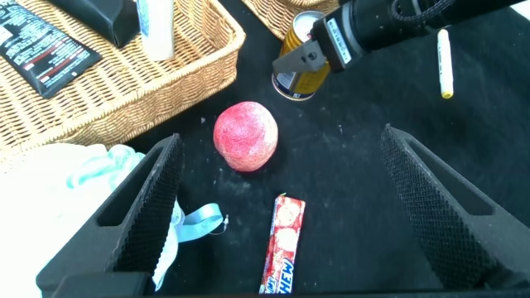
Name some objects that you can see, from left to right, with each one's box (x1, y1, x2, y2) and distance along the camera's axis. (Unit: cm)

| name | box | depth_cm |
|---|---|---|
| wicker basket | [0, 0, 245, 161] | 24.0 |
| white cloth bag | [0, 144, 223, 297] | 16.8 |
| black leather case | [48, 0, 139, 48] | 31.3 |
| white plastic bottle | [137, 0, 174, 60] | 27.5 |
| pink round fruit | [214, 102, 278, 172] | 25.0 |
| red candy packet | [259, 195, 306, 294] | 27.1 |
| yellow beverage can | [272, 11, 330, 101] | 33.5 |
| white marker pen | [437, 29, 454, 99] | 44.1 |

